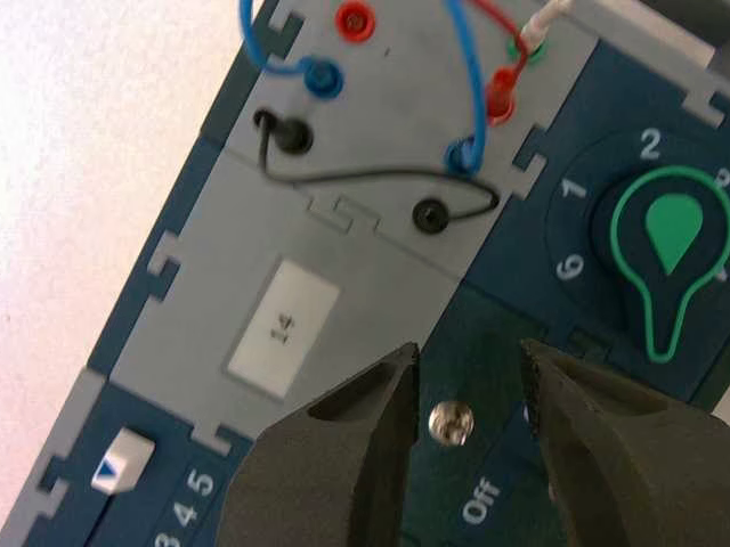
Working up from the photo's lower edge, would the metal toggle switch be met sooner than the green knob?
yes

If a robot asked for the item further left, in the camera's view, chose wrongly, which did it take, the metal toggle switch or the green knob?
the green knob

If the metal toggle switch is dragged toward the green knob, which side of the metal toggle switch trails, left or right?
left

